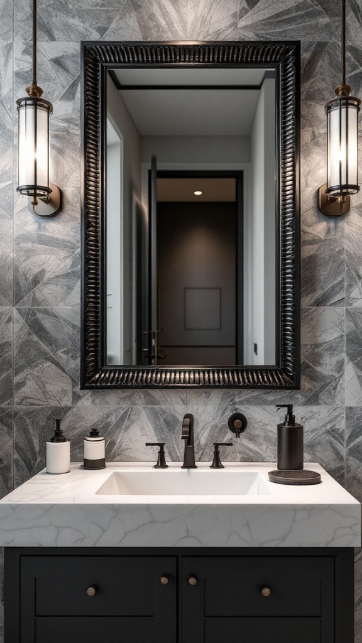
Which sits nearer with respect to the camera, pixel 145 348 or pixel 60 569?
pixel 60 569

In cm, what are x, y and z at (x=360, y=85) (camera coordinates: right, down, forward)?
(61, -81, 176)

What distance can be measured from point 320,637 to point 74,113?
5.76 feet

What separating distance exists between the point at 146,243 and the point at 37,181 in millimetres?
404

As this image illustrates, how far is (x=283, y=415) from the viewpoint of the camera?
5.81ft

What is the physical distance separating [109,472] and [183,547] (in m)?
0.40

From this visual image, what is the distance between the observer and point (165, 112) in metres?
1.78

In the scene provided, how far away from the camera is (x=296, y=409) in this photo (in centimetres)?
177

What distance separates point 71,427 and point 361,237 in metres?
1.19

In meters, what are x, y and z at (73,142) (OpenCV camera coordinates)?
(-0.37, -0.62, 1.79)

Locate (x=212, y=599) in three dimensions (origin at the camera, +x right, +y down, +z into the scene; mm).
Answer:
(80, 718, 1336)

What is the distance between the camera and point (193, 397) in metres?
1.78

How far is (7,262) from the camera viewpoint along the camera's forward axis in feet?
5.91

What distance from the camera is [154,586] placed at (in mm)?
1336

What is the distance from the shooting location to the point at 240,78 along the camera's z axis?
176 centimetres

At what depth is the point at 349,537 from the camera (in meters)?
1.31

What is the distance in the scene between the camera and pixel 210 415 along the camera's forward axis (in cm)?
178

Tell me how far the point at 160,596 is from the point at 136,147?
1.38 metres

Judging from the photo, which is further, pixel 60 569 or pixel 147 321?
pixel 147 321

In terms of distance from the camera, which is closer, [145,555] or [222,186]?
[145,555]

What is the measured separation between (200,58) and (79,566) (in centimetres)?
161
